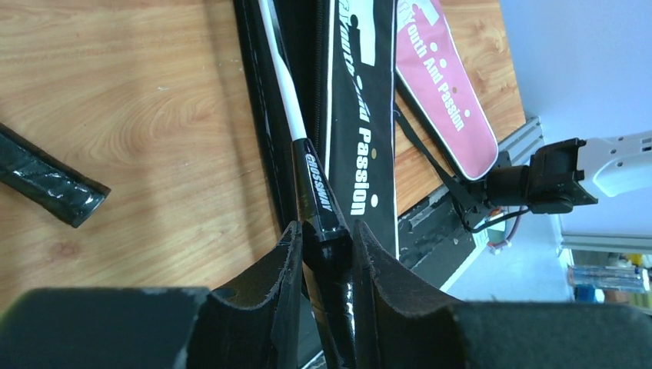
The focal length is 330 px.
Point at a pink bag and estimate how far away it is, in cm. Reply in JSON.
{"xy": [435, 88], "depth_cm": 42.8}
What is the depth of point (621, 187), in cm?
37.9
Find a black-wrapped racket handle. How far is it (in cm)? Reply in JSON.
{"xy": [51, 184], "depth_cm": 18.3}
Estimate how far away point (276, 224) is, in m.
0.299
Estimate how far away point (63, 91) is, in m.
0.207
